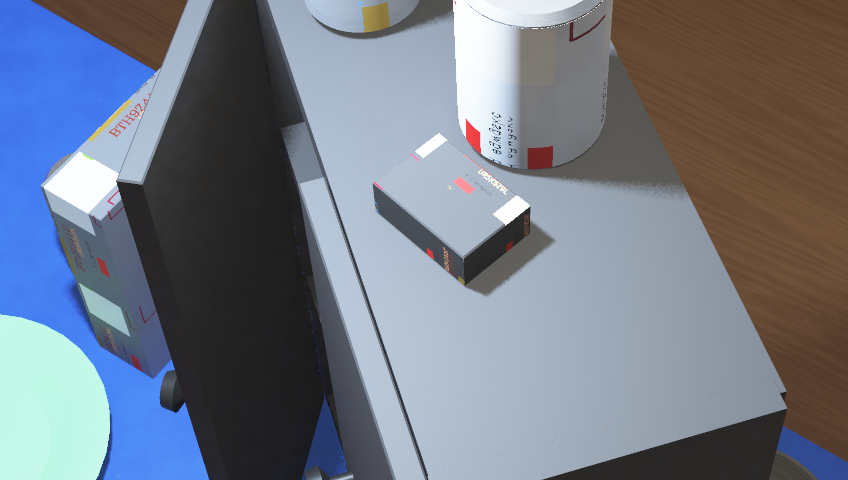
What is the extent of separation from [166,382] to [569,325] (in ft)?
1.20

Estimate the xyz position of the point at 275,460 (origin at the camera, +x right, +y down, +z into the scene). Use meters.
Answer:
(-0.108, 0.160, 1.211)

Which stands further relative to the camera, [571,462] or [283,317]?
[283,317]

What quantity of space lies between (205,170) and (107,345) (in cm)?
48.2

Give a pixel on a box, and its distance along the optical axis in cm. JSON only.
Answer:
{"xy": [452, 208], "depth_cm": 78.7}

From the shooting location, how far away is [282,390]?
120.2 centimetres

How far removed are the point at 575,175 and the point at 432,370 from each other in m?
0.13

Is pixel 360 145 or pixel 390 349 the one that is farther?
pixel 360 145

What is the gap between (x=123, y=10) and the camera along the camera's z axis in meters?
2.69

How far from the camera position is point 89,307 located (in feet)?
4.41

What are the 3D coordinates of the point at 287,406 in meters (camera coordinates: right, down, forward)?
(-0.100, 0.122, 1.225)

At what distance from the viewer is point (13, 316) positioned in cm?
139.2

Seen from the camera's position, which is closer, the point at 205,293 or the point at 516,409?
the point at 516,409

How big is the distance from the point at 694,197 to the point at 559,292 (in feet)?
5.48

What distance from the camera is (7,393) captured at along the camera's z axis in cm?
136.8

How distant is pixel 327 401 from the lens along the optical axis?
1346 mm

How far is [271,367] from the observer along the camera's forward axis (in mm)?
1159

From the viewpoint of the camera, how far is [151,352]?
1.35 metres
